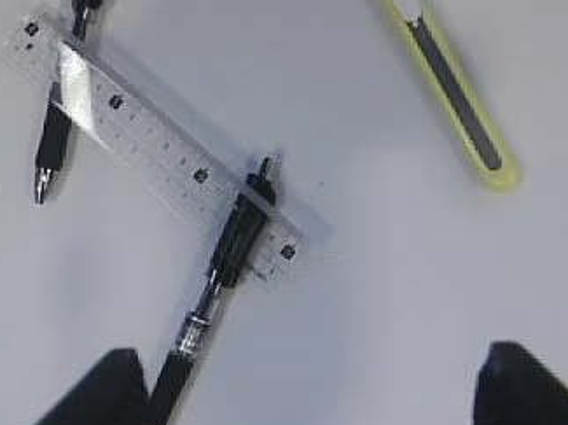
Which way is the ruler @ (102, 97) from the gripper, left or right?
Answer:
Left
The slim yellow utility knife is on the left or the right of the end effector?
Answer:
Right
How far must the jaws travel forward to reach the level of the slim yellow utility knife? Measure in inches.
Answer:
10.0 inches
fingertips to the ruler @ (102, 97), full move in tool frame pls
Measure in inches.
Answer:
Left by 3.3 inches, down by 1.7 inches and forward by 10.2 inches
